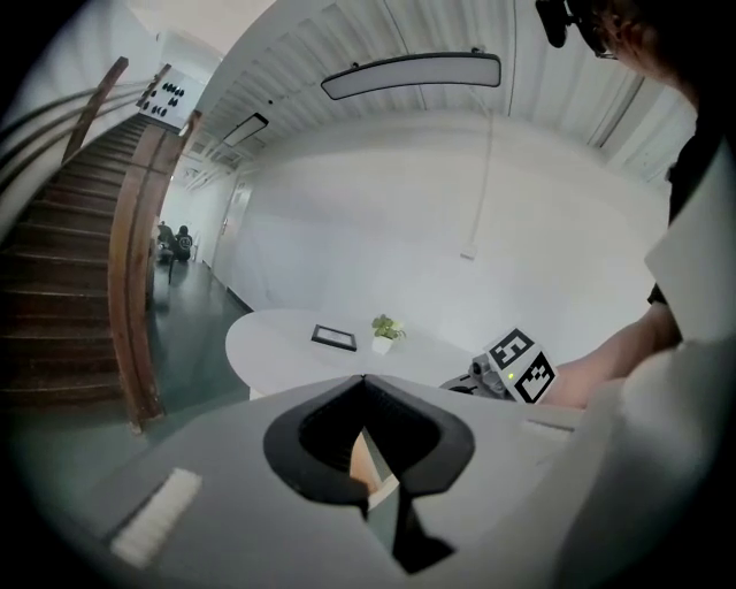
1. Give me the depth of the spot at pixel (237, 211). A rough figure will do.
2504 mm
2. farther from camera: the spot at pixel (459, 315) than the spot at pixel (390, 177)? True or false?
false
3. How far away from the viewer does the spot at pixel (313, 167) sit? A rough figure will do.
1651 mm
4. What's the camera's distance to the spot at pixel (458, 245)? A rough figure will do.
1022 mm
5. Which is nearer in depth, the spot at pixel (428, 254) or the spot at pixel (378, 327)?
the spot at pixel (378, 327)
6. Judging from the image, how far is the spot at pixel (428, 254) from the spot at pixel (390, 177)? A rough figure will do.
719 mm
